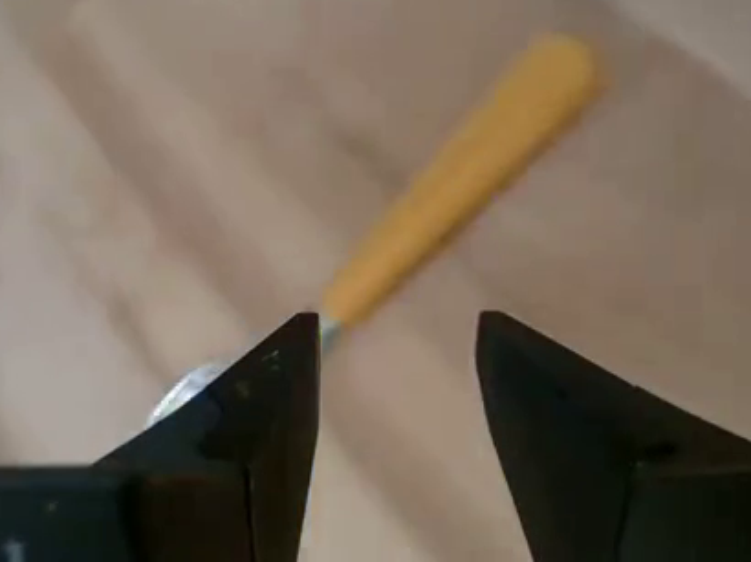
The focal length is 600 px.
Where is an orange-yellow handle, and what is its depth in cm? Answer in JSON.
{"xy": [544, 88], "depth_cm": 14.1}
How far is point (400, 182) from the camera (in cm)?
16.5
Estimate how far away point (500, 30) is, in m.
0.15
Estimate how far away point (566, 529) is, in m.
0.08
